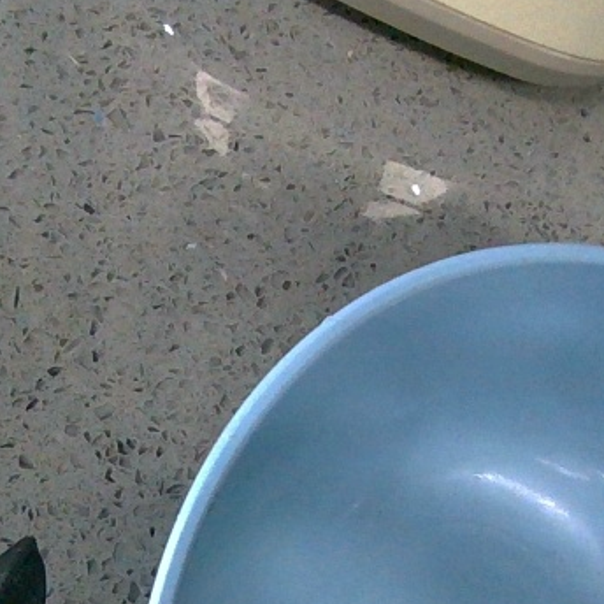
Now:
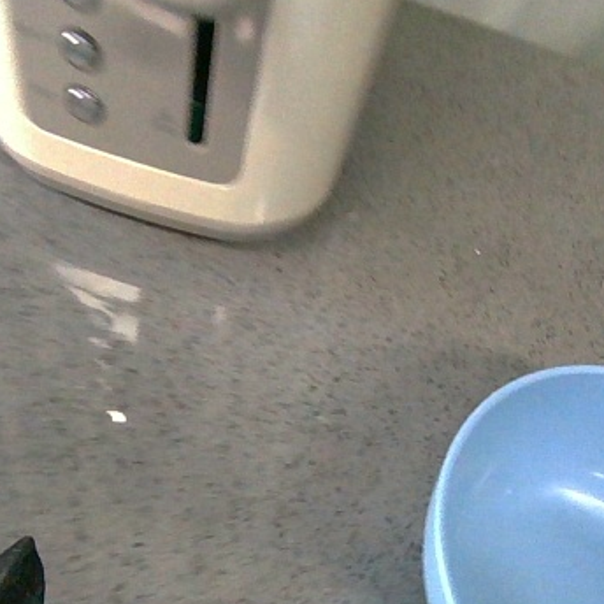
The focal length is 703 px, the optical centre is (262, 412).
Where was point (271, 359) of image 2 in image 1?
hidden
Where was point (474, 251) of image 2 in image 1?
out of view
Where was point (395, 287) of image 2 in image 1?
out of view
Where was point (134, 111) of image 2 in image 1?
out of view
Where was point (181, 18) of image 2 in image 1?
out of view
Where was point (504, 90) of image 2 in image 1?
out of view
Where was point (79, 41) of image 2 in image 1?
out of view
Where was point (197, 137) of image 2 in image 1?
out of view
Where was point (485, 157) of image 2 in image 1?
out of view
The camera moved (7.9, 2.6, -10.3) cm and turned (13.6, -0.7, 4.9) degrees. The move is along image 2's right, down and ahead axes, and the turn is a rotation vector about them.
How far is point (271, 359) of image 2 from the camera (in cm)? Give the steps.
Same point in image 1: hidden, so can't triangulate
Depth ≈ 27.8 cm
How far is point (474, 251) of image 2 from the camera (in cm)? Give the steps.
Same point in image 1: out of view, so can't triangulate
Depth ≈ 33.1 cm
